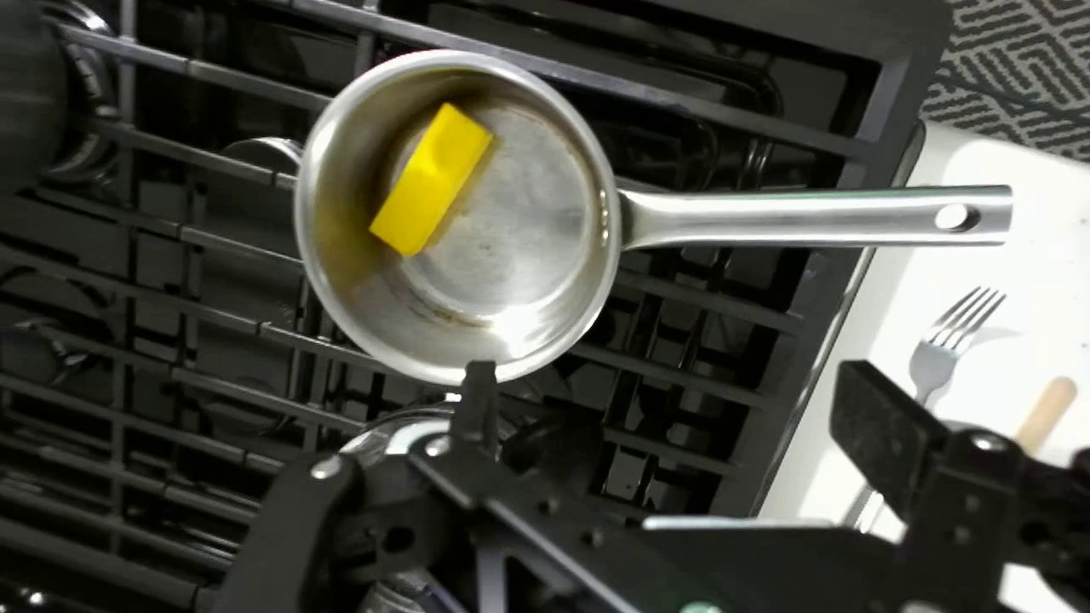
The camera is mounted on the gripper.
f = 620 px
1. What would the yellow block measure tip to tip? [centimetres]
8.3
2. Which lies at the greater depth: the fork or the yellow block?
fork
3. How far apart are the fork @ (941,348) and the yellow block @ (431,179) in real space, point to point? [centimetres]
34.3
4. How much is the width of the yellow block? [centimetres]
3.2
